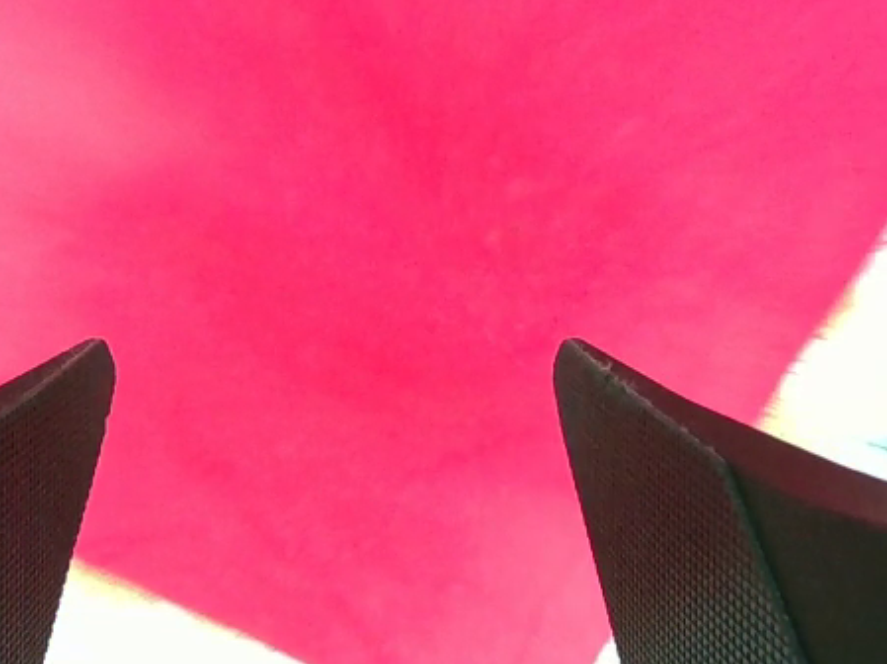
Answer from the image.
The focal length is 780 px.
how far forward along the gripper's pointing direction is the red cloth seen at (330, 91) relative to the finger tips
Measure in centimeters. Just the number. -> 9.5
